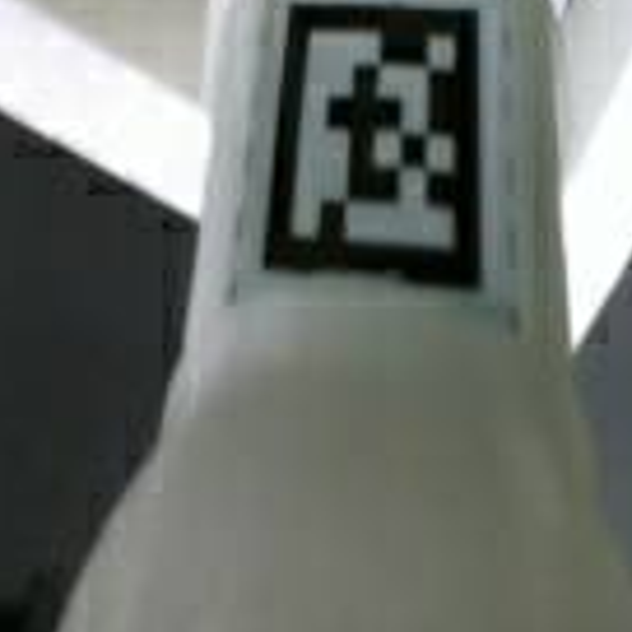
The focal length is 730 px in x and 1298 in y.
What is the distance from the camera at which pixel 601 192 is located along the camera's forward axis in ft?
0.560

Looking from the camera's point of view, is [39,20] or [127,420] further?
[127,420]

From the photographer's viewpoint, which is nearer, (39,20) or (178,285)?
(39,20)

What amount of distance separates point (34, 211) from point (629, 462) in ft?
0.660

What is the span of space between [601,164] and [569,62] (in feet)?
0.062

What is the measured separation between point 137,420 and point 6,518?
71mm

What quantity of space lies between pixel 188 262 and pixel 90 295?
0.035 m

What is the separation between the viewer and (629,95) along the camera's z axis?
16.0 cm

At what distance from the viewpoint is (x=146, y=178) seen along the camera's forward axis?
0.175 meters

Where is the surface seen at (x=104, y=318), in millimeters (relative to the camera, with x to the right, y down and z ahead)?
(-70, 0, 241)

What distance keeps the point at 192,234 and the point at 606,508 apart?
15.6cm

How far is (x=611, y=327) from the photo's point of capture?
0.230 meters

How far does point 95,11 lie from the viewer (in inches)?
6.42

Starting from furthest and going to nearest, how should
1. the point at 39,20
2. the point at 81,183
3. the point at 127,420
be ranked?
the point at 127,420
the point at 81,183
the point at 39,20

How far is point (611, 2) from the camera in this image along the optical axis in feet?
0.543

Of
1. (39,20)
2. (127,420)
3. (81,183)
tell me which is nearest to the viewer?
(39,20)

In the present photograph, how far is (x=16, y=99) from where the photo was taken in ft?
0.546

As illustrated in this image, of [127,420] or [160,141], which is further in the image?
[127,420]

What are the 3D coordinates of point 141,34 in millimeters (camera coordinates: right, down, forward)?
(-40, -37, 166)

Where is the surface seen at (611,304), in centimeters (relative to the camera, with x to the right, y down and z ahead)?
(8.9, -0.2, 22.6)

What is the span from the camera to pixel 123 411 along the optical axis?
0.260 m

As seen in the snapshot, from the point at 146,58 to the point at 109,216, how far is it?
0.210ft

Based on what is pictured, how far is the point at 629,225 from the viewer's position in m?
0.174
